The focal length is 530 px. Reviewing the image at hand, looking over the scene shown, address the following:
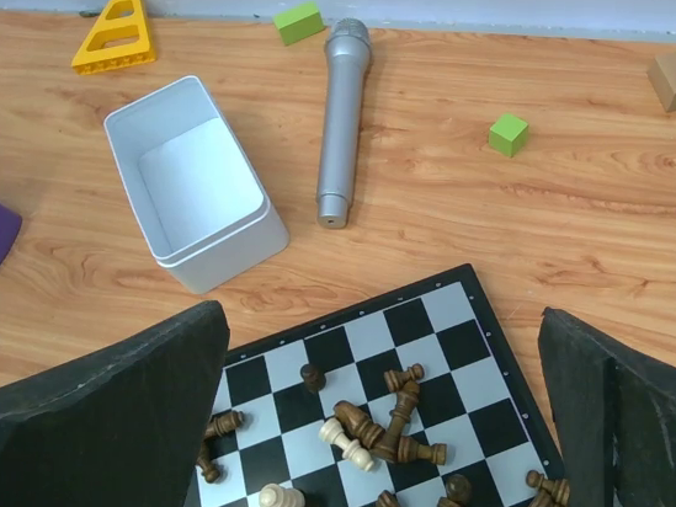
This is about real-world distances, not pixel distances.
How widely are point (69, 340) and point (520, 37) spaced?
523mm

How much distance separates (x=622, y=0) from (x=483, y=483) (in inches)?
18.80

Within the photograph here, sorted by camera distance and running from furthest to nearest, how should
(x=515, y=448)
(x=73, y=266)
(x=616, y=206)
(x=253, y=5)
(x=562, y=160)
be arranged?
(x=253, y=5)
(x=73, y=266)
(x=562, y=160)
(x=616, y=206)
(x=515, y=448)

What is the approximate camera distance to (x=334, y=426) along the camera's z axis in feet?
1.180

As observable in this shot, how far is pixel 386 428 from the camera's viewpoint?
362mm

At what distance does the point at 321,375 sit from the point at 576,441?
285mm

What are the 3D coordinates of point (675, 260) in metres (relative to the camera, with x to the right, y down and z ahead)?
(0.266, 0.005, 0.387)

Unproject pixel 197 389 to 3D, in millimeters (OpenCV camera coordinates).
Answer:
(-33, 33, 131)

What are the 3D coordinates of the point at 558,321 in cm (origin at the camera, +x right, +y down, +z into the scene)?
(5.3, 1.7, 12.3)

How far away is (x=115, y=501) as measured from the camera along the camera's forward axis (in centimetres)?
9.6

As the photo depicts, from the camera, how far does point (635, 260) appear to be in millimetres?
394

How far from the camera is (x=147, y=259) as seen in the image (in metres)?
0.506

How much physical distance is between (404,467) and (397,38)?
444mm

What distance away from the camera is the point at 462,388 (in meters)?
0.364

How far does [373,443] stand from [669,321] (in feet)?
0.770

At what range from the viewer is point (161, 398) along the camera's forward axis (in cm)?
11.3

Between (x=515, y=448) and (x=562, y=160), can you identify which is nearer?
(x=515, y=448)

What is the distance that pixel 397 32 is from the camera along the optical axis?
58.2 cm

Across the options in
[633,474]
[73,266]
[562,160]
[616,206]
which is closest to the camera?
[633,474]

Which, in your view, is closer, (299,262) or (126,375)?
(126,375)

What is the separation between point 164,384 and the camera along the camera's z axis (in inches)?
4.51

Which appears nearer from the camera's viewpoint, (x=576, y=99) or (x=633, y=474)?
(x=633, y=474)

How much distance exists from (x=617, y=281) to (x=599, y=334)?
1.065 ft
